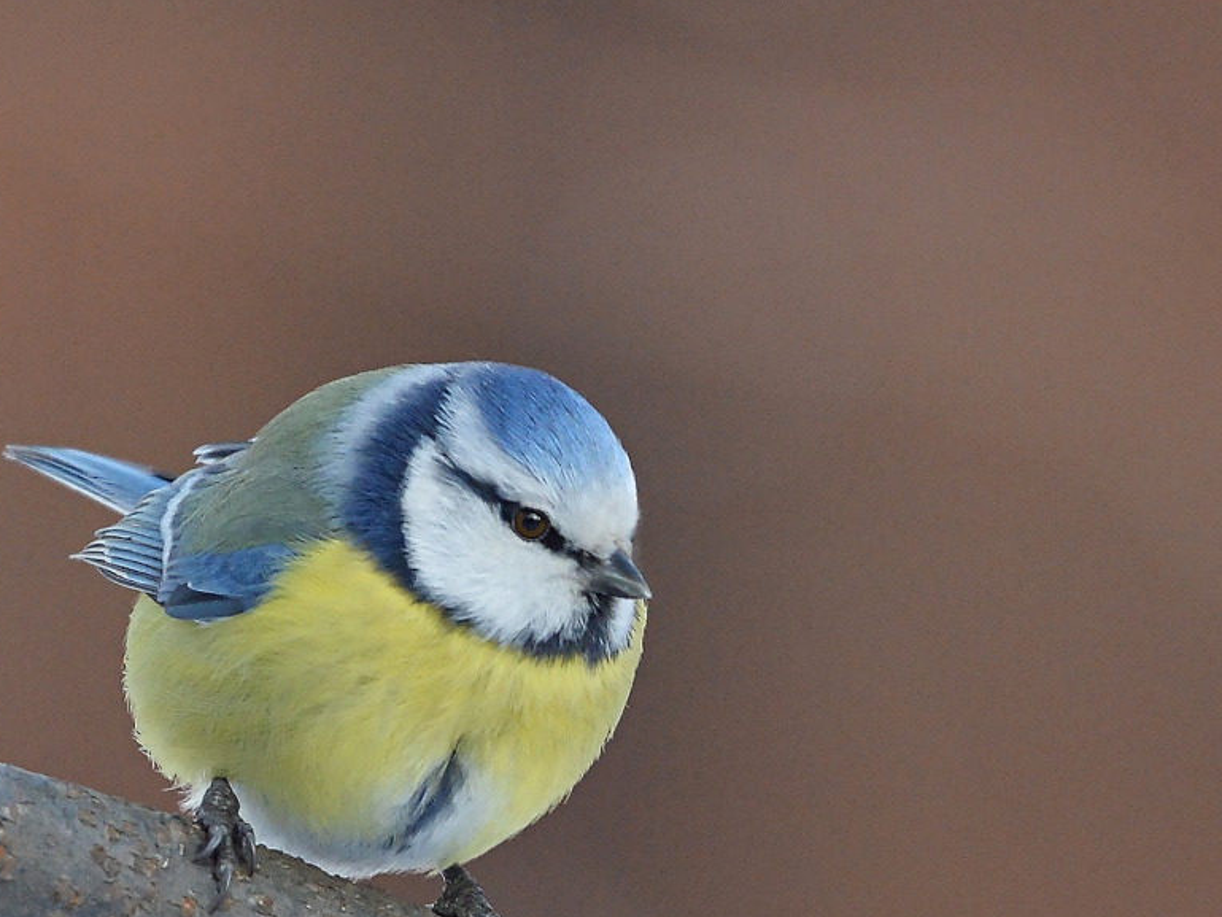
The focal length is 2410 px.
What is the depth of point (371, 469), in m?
0.274
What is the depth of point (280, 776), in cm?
26.3
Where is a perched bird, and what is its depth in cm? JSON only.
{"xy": [380, 620], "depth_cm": 25.9}
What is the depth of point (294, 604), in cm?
26.1
